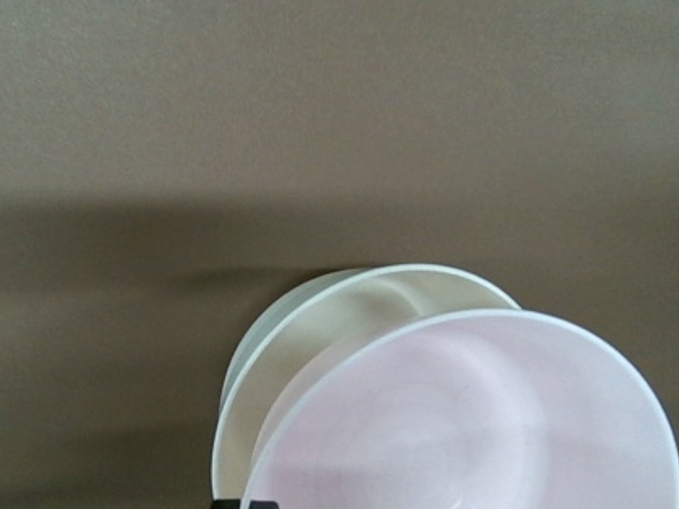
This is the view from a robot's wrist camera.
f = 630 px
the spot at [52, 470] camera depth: 206 mm.
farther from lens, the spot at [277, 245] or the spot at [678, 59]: The spot at [678, 59].
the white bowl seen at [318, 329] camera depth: 219 mm.
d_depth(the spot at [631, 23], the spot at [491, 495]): 47 mm.
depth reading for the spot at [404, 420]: 202 mm.
